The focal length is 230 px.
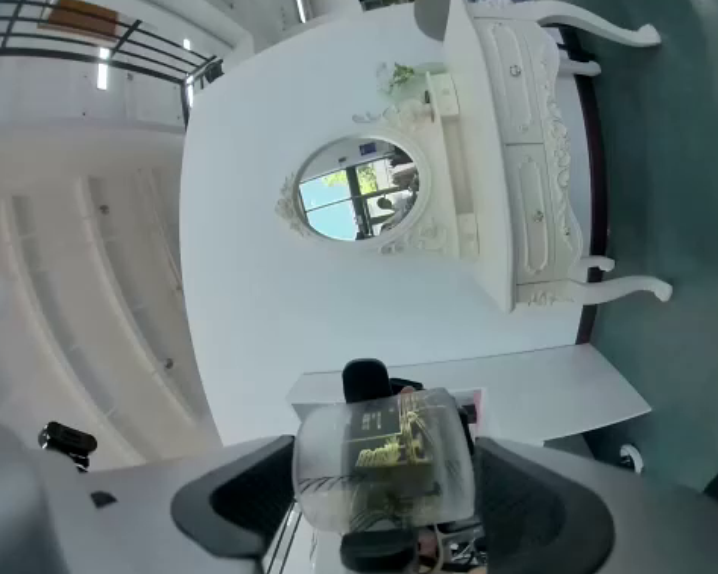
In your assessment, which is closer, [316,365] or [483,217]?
[483,217]

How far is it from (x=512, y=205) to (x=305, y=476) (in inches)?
28.21

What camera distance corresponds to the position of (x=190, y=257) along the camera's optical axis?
136.4 centimetres

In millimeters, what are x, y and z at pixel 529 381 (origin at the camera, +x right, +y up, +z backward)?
(883, -470, -939)

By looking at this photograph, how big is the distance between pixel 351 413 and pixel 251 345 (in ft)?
5.274

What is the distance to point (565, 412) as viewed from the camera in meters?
0.707

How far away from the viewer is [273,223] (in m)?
1.184

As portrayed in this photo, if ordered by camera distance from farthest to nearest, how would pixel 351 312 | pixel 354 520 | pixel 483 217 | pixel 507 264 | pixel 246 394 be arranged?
1. pixel 246 394
2. pixel 351 312
3. pixel 483 217
4. pixel 507 264
5. pixel 354 520

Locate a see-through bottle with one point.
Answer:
(381, 454)

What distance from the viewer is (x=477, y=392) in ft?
3.374

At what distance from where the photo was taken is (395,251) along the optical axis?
1.081m

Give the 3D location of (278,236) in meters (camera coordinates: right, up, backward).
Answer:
(-0.425, 0.274, -1.201)

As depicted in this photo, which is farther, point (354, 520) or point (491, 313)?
point (491, 313)

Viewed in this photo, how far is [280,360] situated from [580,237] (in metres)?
1.675

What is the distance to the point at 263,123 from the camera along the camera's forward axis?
1027 millimetres

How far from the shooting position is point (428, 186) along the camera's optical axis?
0.940 m

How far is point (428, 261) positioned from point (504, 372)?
2.431 feet

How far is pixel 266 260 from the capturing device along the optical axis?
4.142 feet
